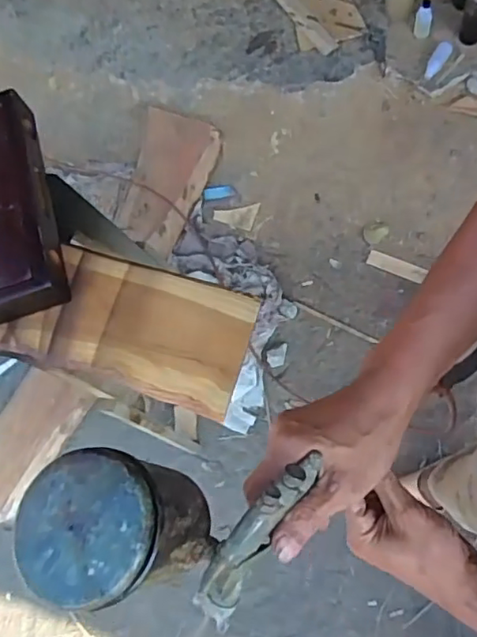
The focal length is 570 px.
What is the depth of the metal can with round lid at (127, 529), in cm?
33.6
